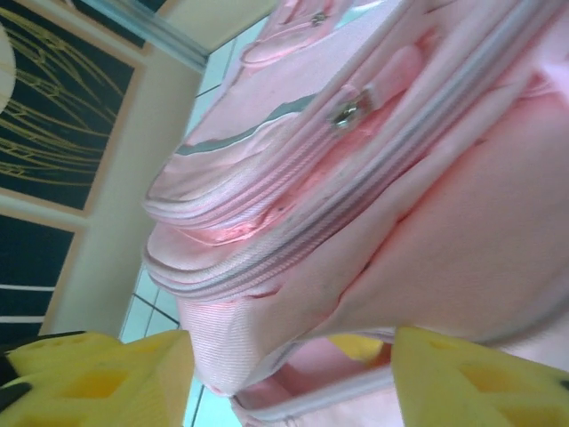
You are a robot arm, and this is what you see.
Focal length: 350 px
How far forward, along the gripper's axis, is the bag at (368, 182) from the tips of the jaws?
7.1 cm

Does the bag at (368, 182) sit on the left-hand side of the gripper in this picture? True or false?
false

